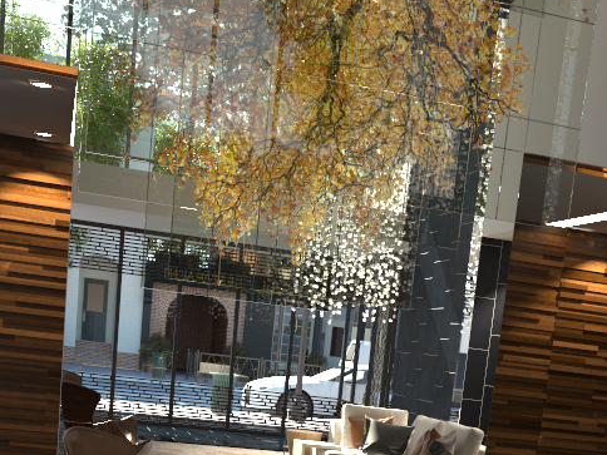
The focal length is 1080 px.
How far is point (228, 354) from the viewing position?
6.96m

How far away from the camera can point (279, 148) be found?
6.19 metres

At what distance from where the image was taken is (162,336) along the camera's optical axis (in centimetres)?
688

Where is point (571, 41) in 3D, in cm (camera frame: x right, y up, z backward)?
(152, 101, -660)

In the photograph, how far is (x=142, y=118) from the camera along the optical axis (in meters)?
6.05

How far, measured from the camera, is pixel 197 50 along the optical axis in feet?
20.1

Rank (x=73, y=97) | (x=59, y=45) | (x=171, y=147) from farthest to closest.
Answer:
(x=73, y=97)
(x=59, y=45)
(x=171, y=147)

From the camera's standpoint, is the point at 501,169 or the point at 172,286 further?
the point at 172,286

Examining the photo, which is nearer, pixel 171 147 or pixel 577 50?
pixel 171 147

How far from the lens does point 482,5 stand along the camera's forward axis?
6.50 meters

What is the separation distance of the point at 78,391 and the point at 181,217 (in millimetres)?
1438

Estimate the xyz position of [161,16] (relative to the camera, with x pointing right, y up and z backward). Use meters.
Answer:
(-0.70, 1.00, -6.11)

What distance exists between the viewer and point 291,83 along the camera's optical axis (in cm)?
623

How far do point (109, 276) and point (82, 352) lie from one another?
0.49 m

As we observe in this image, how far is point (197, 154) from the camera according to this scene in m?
6.09

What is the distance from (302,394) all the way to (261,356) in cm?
36

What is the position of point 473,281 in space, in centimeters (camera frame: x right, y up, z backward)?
(112, -34, -735)

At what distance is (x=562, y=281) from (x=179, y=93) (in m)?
5.64

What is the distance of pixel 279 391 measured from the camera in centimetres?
701

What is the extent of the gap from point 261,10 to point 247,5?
0.07 metres

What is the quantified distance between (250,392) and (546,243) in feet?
15.1

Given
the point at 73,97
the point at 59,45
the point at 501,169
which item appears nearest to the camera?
the point at 501,169

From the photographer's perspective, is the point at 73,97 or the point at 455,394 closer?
the point at 455,394
